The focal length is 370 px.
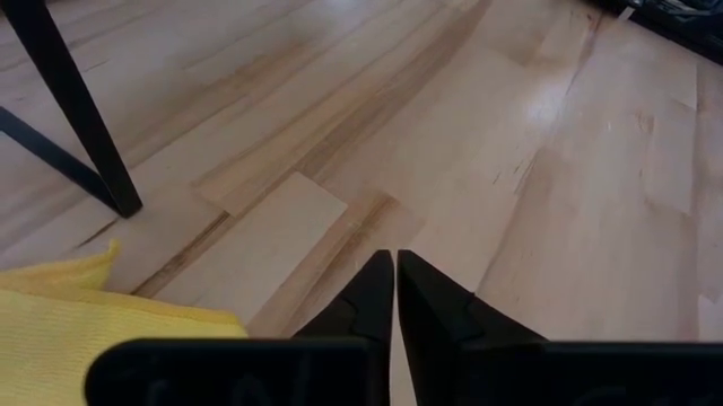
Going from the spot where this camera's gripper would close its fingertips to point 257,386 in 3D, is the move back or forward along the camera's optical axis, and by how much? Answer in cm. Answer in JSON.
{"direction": "back", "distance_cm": 7.4}

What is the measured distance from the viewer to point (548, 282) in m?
0.24

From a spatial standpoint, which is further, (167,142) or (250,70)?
(250,70)

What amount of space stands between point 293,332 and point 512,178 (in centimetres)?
20.0

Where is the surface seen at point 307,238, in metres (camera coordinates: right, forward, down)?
(-0.033, 0.215, 0.019)

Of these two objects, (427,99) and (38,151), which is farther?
(427,99)

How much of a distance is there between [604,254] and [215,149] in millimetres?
280

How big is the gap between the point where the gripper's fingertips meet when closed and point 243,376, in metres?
0.08

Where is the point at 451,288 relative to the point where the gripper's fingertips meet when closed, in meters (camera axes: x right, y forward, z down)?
(0.009, -0.031, -0.001)

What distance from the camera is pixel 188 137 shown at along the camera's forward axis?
0.24 metres

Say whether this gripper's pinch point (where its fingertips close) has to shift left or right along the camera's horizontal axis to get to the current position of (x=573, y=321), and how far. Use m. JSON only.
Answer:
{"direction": "right", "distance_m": 0.119}

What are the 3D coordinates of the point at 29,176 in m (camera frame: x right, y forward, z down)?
(-0.183, 0.198, -0.016)

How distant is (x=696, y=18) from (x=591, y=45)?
0.18 meters

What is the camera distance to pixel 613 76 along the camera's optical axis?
0.42 m

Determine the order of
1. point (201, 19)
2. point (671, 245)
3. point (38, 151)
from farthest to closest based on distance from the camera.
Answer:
point (201, 19)
point (671, 245)
point (38, 151)

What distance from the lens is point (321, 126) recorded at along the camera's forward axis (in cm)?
26.9

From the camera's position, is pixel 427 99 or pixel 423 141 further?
pixel 427 99

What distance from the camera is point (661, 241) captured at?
0.28 meters

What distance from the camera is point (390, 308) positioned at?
70 millimetres

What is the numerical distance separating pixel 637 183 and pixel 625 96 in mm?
137

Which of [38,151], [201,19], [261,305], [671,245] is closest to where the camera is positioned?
[261,305]

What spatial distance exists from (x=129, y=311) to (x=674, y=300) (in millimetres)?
332

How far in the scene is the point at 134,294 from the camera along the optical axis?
17.7 centimetres

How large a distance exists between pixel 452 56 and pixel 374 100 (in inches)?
4.70

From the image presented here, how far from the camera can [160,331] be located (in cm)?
15.5

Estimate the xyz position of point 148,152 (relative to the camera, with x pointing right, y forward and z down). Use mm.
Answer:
(-133, 224, -33)

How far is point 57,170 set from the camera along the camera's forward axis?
204 mm
